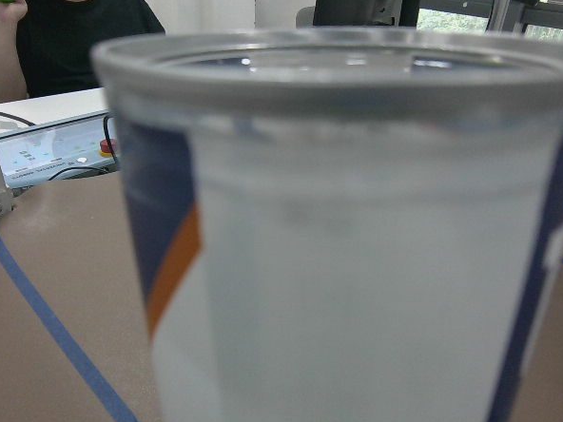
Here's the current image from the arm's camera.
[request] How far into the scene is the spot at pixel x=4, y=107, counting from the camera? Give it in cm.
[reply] 98.3 cm
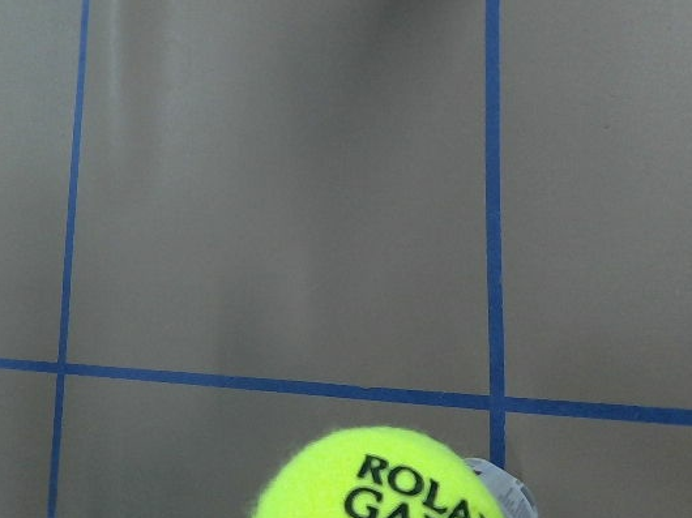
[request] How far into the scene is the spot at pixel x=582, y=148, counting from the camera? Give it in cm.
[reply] 41.1 cm
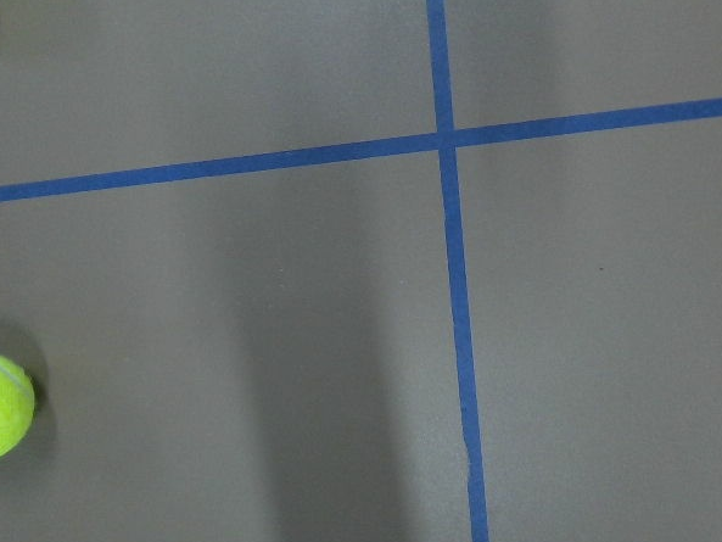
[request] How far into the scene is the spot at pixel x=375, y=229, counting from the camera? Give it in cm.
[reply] 34.0 cm
